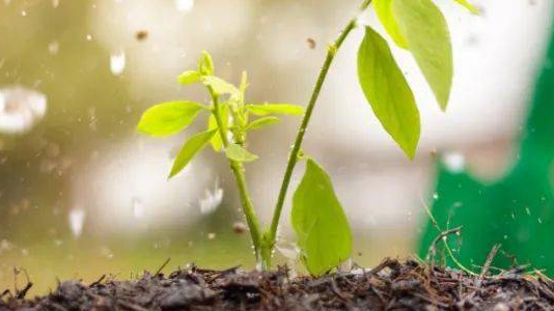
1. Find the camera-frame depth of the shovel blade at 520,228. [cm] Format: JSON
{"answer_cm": 52.4}
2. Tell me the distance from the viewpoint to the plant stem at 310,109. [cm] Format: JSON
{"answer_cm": 41.6}
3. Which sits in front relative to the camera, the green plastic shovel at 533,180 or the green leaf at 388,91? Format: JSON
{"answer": "green leaf"}
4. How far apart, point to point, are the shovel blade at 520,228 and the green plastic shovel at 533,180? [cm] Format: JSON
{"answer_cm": 1.9}
